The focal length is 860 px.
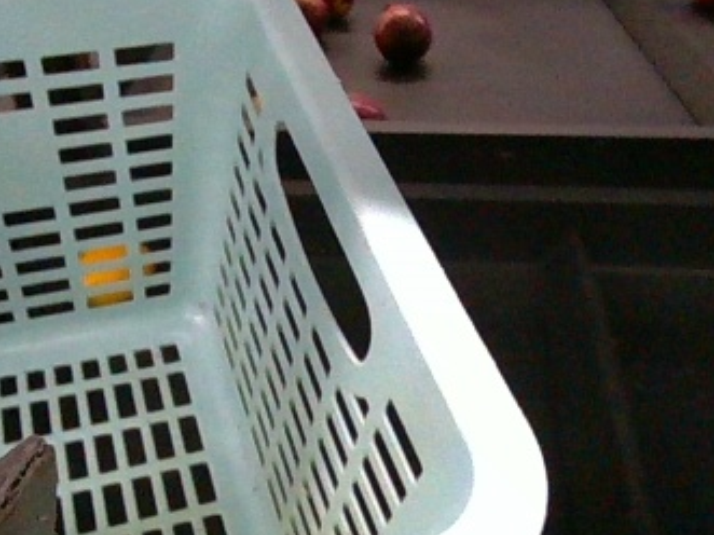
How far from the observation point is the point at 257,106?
1.146ft

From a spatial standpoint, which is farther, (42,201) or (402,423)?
(42,201)

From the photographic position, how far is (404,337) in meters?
0.238

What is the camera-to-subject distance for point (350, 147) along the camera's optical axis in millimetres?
285

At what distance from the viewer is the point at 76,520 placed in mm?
385

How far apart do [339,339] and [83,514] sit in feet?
0.601

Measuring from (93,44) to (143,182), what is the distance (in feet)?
0.246

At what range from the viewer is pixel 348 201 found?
26.8cm

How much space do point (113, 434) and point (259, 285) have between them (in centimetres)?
12.3

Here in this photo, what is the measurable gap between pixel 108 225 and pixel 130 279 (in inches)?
1.25

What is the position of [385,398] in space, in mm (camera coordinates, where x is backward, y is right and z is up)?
(-254, 8, -39)

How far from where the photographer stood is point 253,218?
367mm

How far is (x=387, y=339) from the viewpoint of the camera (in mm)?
249

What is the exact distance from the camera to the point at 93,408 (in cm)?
43.7

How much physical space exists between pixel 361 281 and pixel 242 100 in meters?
0.149

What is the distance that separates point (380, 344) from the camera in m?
0.252

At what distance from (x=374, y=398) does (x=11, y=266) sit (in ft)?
0.761

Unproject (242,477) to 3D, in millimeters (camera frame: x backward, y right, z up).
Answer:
(-405, -54, -100)

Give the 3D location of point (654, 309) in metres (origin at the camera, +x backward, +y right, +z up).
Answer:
(-0.733, 0.252, -0.036)
